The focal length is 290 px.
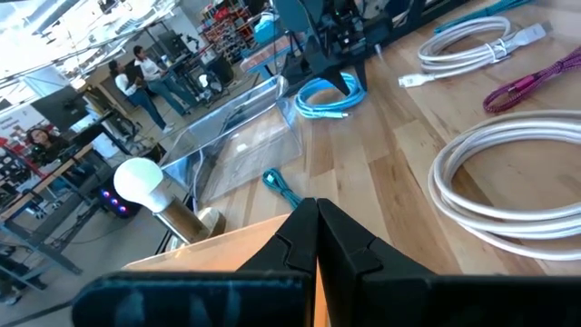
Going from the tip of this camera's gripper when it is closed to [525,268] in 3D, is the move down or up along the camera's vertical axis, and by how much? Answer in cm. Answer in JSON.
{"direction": "down", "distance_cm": 5.1}

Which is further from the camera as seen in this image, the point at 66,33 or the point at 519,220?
the point at 66,33

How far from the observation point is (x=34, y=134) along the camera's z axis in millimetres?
3232

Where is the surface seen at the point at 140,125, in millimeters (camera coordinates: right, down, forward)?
(-2384, -640, 4566)

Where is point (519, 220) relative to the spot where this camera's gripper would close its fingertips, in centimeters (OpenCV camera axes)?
(15.8, 2.1, 10.6)

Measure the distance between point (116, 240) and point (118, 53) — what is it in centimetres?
319.2

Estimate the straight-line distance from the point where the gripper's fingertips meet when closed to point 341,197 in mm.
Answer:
249

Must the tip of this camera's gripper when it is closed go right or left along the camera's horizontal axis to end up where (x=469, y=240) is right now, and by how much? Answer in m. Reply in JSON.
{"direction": "right", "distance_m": 0.132}

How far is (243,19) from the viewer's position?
4.942m

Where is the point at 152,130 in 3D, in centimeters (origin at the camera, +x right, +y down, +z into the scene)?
(-221.6, -57.6, 463.5)

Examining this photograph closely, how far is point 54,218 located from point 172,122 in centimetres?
226.7

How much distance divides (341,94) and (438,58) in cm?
19.4

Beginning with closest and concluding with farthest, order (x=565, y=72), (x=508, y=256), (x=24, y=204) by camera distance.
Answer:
(x=508, y=256), (x=565, y=72), (x=24, y=204)

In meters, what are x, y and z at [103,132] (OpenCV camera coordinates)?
(-2.344, -0.427, 3.598)

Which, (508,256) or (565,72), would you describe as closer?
(508,256)

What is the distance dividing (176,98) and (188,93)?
21.3cm

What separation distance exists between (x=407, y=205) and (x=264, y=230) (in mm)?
143

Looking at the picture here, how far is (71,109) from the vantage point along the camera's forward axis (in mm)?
3463

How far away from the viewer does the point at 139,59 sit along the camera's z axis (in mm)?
4686

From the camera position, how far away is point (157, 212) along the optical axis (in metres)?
0.402

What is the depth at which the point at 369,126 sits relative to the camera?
0.441 metres

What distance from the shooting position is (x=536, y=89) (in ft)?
1.043

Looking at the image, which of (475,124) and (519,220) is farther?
(475,124)

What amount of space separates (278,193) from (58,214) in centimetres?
382.3

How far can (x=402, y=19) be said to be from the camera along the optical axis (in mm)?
694

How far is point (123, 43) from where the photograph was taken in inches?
185.73

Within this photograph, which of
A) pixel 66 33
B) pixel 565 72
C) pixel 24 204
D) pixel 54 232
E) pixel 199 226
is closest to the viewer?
pixel 565 72
